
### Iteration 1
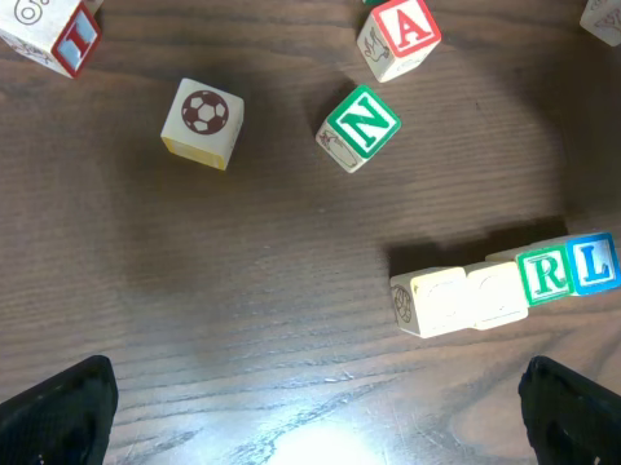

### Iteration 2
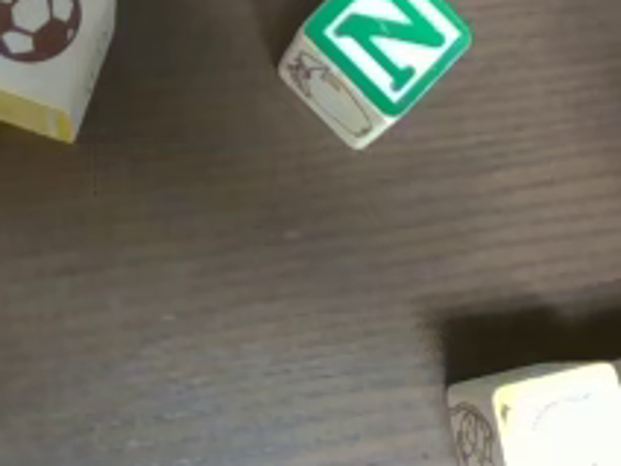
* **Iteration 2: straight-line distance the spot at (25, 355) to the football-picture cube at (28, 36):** 7.1 centimetres.
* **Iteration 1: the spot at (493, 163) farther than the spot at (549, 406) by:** 17.0 centimetres.
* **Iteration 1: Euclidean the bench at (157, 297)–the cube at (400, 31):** 18.4 centimetres.
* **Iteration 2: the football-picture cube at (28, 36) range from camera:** 19.4 centimetres.
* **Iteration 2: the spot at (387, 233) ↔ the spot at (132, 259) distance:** 6.2 centimetres.
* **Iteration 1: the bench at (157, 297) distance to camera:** 21.3 centimetres.
